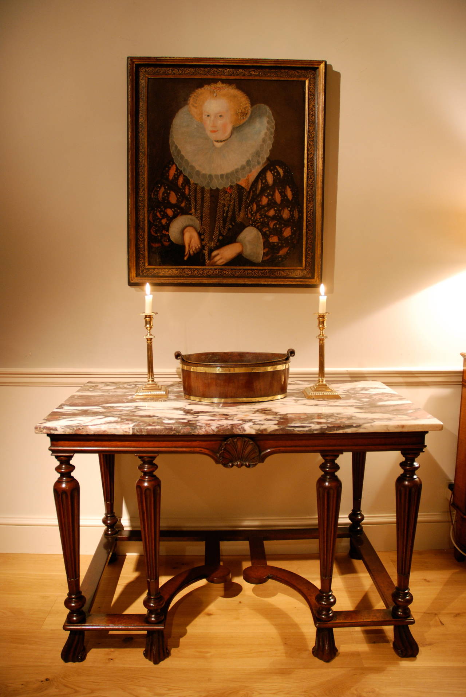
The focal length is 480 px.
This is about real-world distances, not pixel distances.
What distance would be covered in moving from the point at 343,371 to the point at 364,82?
126 cm

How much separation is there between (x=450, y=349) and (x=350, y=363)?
0.48 metres

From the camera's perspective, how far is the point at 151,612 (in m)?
1.61

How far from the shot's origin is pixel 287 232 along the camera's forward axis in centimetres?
211

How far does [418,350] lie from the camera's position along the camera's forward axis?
7.32 feet

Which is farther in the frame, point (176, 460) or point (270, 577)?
point (176, 460)

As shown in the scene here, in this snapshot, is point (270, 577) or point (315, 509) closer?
point (270, 577)

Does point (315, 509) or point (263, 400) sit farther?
point (315, 509)

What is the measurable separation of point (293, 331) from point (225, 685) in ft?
4.46

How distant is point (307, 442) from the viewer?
1539mm

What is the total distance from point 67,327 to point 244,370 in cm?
95

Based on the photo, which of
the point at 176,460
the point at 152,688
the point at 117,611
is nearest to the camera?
the point at 152,688

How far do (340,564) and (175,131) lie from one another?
2.04 meters

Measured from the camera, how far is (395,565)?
7.12 feet

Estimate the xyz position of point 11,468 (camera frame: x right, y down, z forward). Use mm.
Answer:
(-1042, 563, 2254)

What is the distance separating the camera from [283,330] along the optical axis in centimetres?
218

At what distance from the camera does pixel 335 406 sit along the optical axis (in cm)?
170

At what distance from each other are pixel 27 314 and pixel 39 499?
34.4 inches

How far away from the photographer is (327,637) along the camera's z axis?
1.63 meters

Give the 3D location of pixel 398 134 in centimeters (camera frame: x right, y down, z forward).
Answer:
(73, -94, 212)

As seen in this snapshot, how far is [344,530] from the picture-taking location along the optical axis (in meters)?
2.25

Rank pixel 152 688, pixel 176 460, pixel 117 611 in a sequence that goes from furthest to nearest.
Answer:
pixel 176 460
pixel 117 611
pixel 152 688

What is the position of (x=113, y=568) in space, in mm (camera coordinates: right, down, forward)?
(-536, 983, 2152)
